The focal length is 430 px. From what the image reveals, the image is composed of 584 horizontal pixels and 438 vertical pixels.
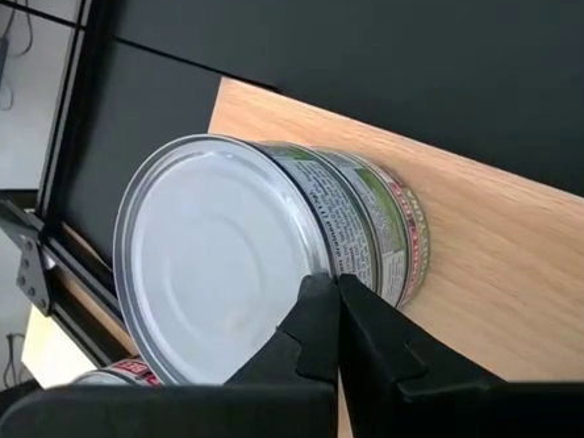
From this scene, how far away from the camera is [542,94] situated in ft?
0.664

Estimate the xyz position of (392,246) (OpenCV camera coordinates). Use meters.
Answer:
(0.035, 0.010, 0.150)

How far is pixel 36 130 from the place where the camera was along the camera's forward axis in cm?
202.6

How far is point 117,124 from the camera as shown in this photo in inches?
14.31

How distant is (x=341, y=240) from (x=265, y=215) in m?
0.023

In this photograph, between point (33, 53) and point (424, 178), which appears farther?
point (33, 53)

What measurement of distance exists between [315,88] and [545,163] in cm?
13.5

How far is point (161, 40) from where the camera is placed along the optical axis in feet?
1.083

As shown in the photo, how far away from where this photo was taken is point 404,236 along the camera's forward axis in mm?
161

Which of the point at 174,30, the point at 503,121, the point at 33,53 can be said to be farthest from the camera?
the point at 33,53

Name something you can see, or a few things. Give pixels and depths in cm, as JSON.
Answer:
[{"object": "silver-grey metal-lidded round tin", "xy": [215, 261], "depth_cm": 12.7}]

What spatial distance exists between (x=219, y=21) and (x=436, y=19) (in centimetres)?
15.1

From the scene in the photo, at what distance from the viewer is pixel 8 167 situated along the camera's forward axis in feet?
7.176

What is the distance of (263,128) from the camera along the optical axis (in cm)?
23.1

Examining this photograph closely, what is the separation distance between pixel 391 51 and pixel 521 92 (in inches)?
2.83

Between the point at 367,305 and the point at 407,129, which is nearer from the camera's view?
the point at 367,305

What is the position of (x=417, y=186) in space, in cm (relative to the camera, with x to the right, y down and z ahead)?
(5.5, -1.4, 18.9)

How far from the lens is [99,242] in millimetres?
389
